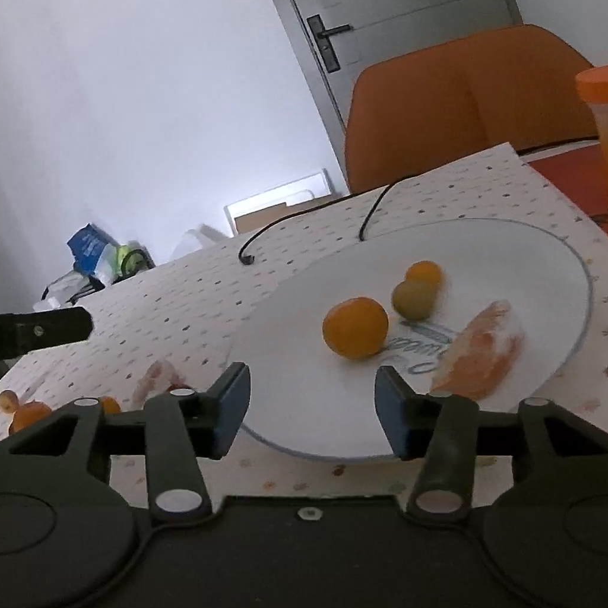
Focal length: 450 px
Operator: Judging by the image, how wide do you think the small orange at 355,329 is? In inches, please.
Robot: About 1.5 in.
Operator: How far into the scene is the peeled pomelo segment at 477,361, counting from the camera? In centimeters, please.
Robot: About 19.5 cm.
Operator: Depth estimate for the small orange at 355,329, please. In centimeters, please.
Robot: About 24.8 cm.
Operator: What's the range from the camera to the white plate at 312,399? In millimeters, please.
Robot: About 240 mm.
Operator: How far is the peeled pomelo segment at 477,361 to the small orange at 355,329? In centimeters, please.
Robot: About 7.6 cm.
